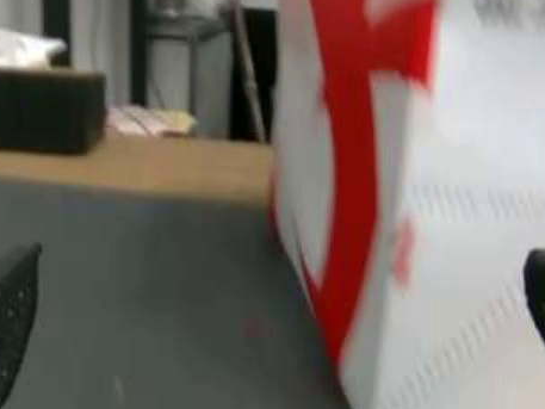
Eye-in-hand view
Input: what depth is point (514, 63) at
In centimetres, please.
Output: Somewhere near 24.8 centimetres.
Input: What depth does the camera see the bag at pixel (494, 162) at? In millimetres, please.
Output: 255 millimetres from the camera.
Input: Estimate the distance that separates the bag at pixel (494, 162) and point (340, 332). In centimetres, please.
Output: Around 10.1 centimetres.
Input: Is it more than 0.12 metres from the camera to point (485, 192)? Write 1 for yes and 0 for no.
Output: 1
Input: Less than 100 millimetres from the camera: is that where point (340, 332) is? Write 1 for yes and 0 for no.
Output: 0
